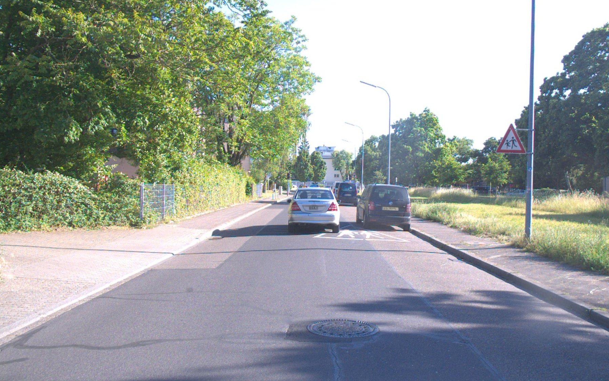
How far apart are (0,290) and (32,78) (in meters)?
9.19

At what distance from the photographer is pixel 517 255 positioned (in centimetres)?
1283

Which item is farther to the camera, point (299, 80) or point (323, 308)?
point (299, 80)

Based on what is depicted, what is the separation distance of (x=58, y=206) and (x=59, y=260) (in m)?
5.21

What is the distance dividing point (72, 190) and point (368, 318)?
12105 millimetres

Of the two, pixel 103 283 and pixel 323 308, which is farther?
pixel 103 283

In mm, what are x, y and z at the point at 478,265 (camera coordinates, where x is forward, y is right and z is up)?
(12114, 3862, -1569)

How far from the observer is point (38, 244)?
13.2 m

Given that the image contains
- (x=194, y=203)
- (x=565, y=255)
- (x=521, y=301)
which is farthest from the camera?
(x=194, y=203)

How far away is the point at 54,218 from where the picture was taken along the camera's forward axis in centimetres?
1576

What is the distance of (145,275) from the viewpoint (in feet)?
32.5

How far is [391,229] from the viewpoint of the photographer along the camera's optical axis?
2065cm

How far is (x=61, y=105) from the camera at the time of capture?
1466 cm

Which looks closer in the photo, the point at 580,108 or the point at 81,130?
the point at 81,130

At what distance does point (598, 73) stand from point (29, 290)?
50.4m

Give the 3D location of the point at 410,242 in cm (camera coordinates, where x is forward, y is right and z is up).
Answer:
(1614, 312, -146)

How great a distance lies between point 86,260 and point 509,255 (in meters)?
9.25

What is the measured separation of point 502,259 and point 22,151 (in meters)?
13.1

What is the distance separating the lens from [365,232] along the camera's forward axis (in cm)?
1885

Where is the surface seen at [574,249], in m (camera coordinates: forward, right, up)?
(11.78, 5.84, -1.22)

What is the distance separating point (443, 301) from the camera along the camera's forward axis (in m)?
7.75

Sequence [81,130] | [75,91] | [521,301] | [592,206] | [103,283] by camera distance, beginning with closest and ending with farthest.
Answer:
[521,301] → [103,283] → [75,91] → [81,130] → [592,206]

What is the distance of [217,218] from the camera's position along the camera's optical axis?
2417 centimetres
